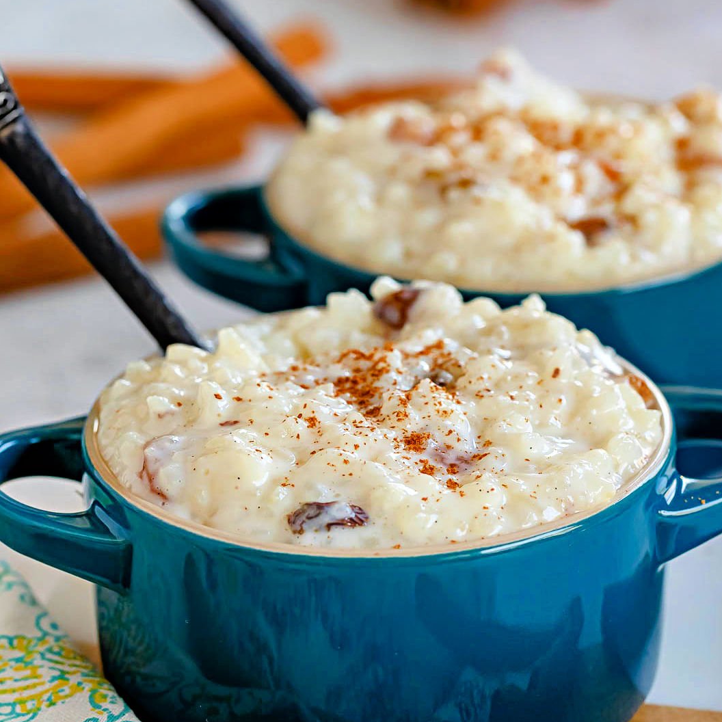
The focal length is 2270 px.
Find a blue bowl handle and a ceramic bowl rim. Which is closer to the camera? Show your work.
Blue bowl handle: at (224, 265), depth ≈ 50.0 cm
Ceramic bowl rim: at (393, 554), depth ≈ 37.7 cm
Depths: 37.7 < 50.0
Closer to the camera: ceramic bowl rim
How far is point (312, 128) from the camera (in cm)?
52.9
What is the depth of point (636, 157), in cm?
50.3
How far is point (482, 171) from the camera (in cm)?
50.1
